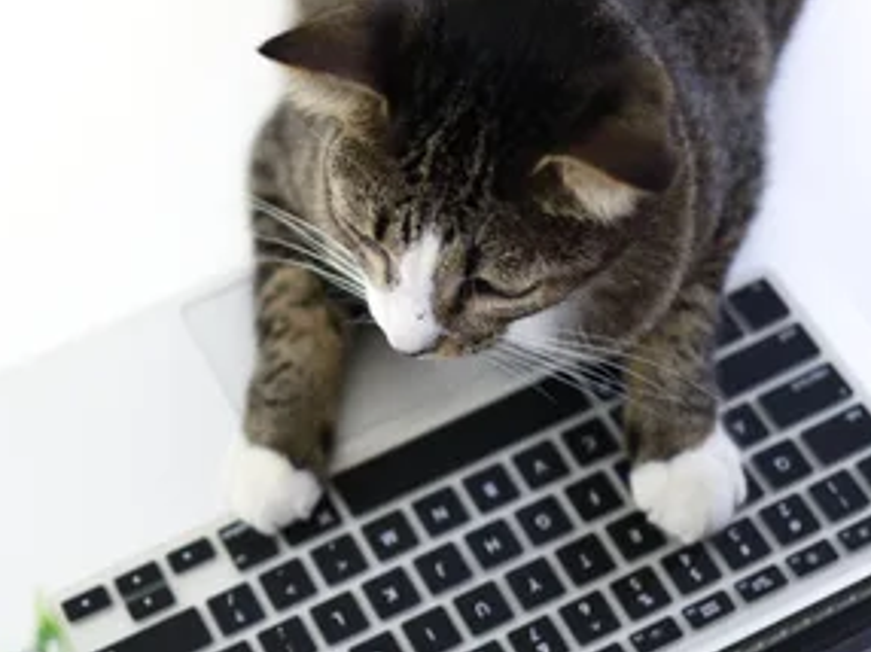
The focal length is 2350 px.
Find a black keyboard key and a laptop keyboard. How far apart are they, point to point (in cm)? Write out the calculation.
Black keyboard key: pixel (458, 443), depth ≈ 82.1 cm
Laptop keyboard: pixel (464, 592), depth ≈ 79.1 cm
Gap across the image ≈ 5.1 cm
Depth gap = 82.1 - 79.1 = 3.0 cm
Distance = sqrt(gap across the image^2 + depth gap^2) = sqrt(5.1^2 + 3.0^2) = 5.9 cm
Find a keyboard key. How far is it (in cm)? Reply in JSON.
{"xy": [150, 650], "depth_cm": 78.1}
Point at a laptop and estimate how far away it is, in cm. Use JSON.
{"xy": [430, 589], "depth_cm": 79.2}
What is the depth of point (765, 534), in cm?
80.5
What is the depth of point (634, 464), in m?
0.81
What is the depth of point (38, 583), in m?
0.81
